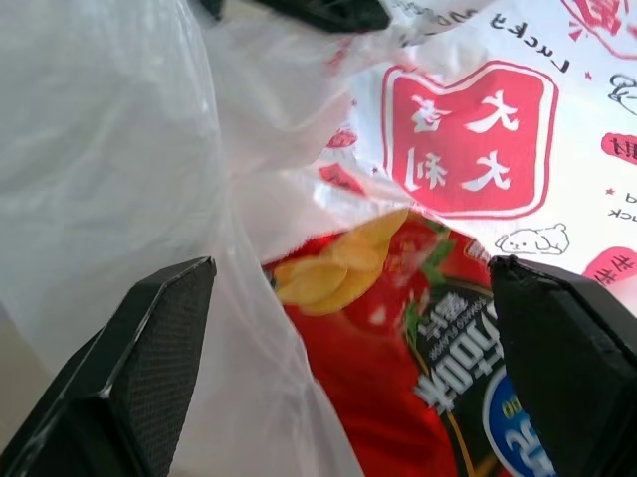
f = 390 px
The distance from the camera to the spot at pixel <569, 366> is 3 inches.
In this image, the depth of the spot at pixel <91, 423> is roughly 2 inches.
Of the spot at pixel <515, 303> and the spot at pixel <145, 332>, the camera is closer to the spot at pixel <145, 332>.
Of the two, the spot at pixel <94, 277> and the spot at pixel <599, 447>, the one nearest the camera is the spot at pixel <599, 447>.
